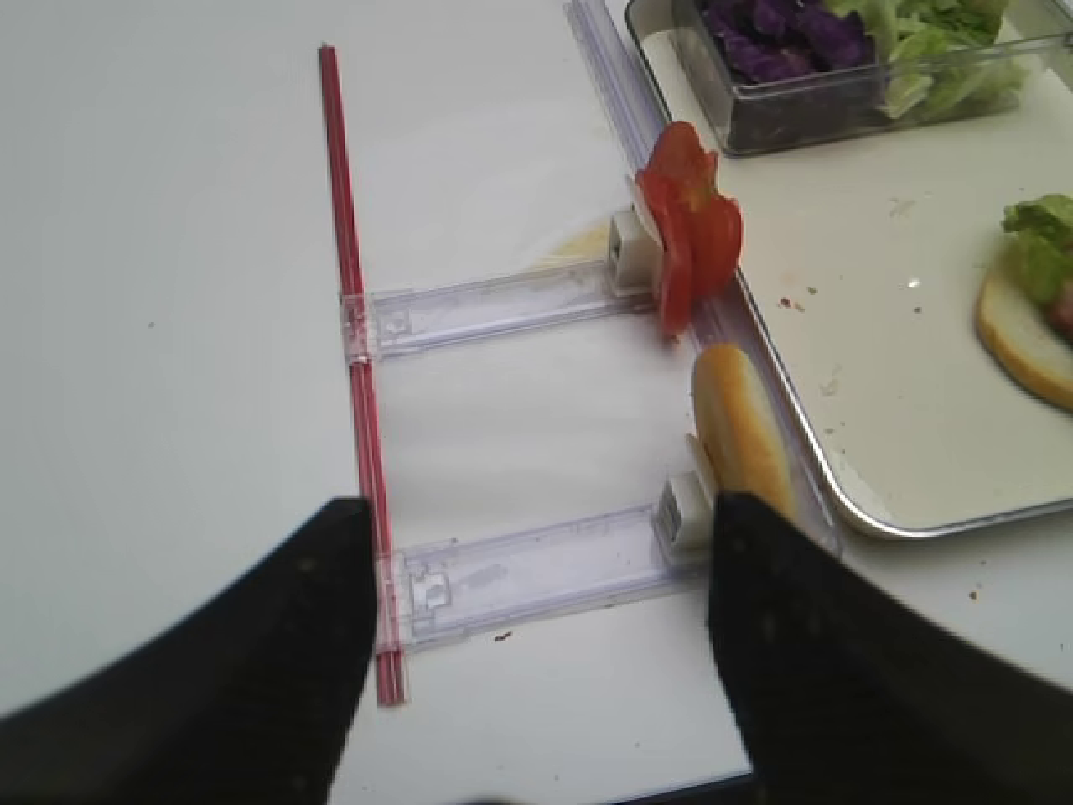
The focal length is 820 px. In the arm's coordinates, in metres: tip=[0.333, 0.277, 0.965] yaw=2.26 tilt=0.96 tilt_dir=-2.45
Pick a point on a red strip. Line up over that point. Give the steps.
Red strip: pixel (362, 389)
Spot straight below the gripper: (545, 765)
Gap right in the image ≈ -0.084 m
Gap up in the image ≈ 0.160 m
Image right, in the arm's axes = (cos(yaw), sin(yaw)) = (cos(2.26), sin(2.26)) = (-0.636, 0.772)
Image up, in the arm's axes = (-sin(yaw), cos(yaw)) = (-0.772, -0.636)
Move = gap right × image right + gap up × image up = -0.084 × (-0.636, 0.772) + 0.160 × (-0.772, -0.636) = (-0.070, -0.167) m
New position = tip + move = (0.333, 0.277) + (-0.070, -0.167) = (0.263, 0.110) m
Distance to move = √((-0.070)² + (-0.167)²) = 0.181 m
Lined up already (within 0.02 m)? 0.181 ≥ 0.02, so no
